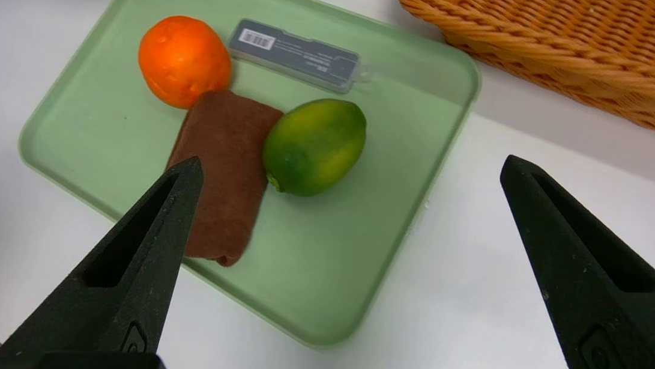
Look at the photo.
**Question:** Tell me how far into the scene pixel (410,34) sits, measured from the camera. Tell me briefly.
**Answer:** About 34.6 cm from the camera.

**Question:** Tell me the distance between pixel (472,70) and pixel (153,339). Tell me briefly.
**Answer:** About 32.6 cm.

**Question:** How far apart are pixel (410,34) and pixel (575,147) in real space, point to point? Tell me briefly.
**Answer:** Looks like 16.4 cm.

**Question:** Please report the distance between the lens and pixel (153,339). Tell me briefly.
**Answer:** About 8.1 cm from the camera.

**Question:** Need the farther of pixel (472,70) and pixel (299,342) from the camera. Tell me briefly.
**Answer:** Pixel (472,70) is deeper.

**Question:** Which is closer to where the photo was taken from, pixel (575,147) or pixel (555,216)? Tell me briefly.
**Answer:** Pixel (555,216).

